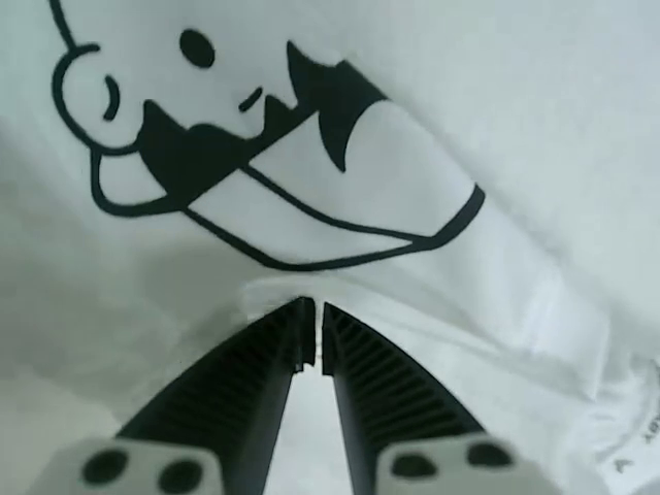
Pixel <105, 350> sits 5.6 inches from the camera.
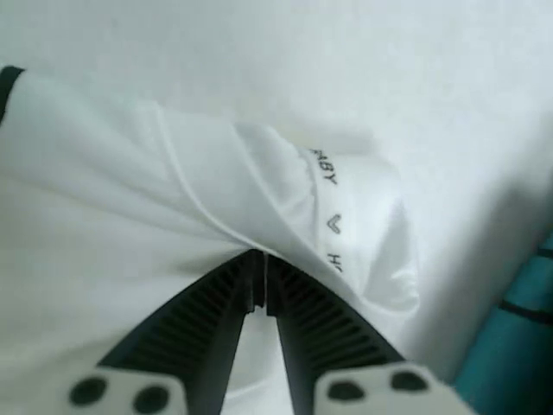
Pixel <343, 92> sits 4.4 inches from the camera.
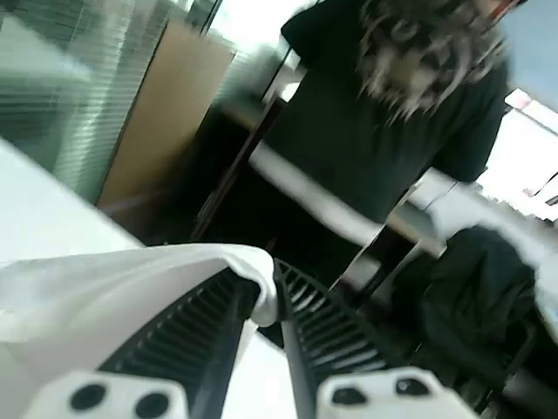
Pixel <200, 182> sits 85.4 inches from the camera.
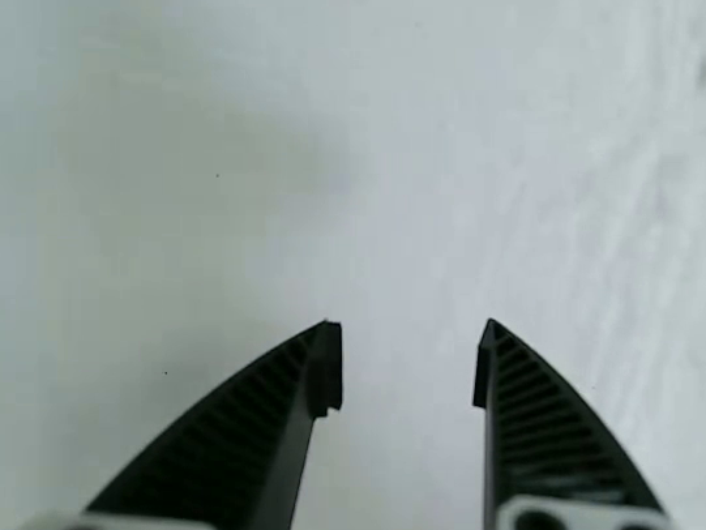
Pixel <168, 381> sits 9.3 inches from the camera.
